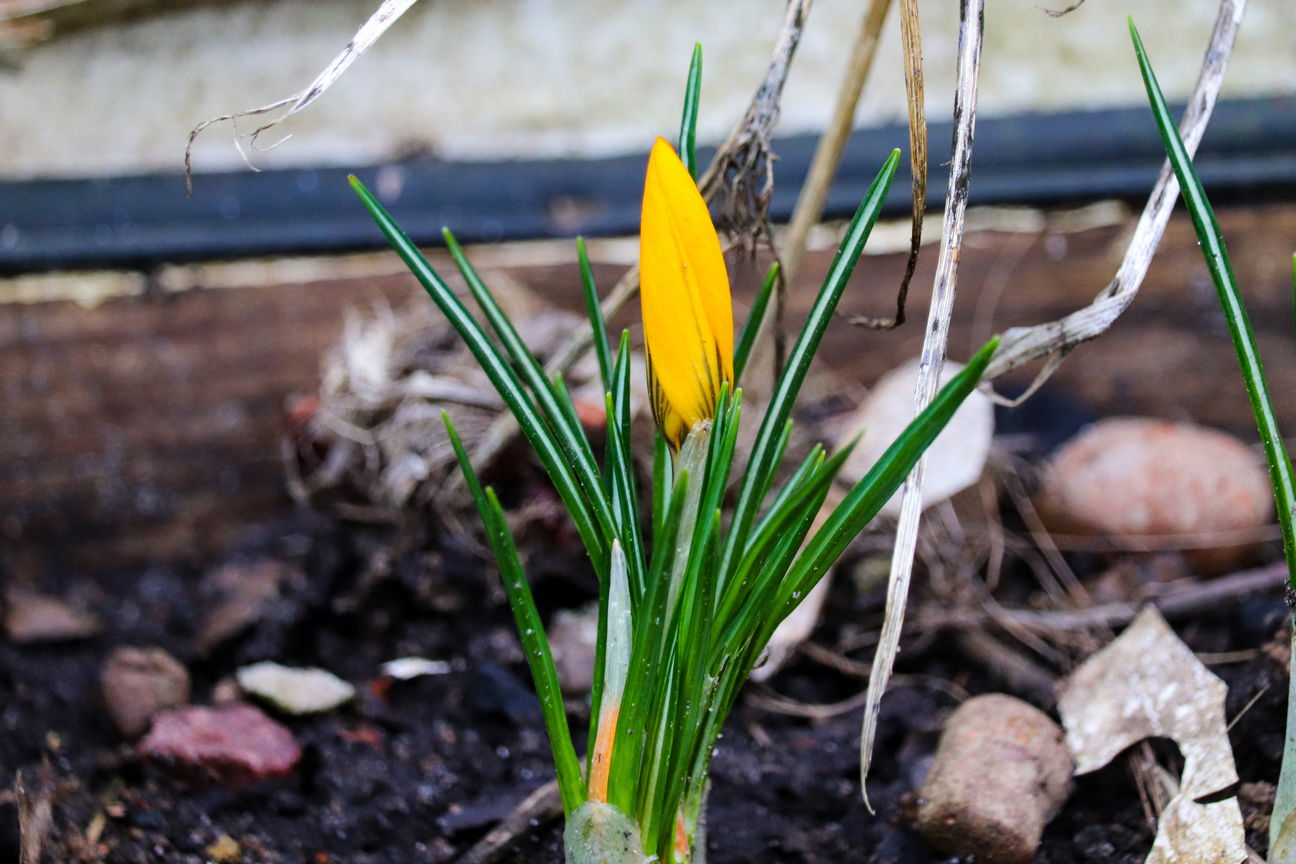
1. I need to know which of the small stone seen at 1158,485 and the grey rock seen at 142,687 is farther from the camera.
small stone
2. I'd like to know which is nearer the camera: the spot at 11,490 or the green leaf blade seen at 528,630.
green leaf blade seen at 528,630
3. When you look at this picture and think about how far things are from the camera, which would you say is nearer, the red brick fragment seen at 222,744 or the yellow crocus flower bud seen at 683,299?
yellow crocus flower bud
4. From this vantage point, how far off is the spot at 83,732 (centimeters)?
19.8
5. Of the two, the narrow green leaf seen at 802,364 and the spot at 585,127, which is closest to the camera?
narrow green leaf seen at 802,364
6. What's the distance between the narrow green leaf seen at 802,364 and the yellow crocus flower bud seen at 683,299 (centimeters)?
1.9
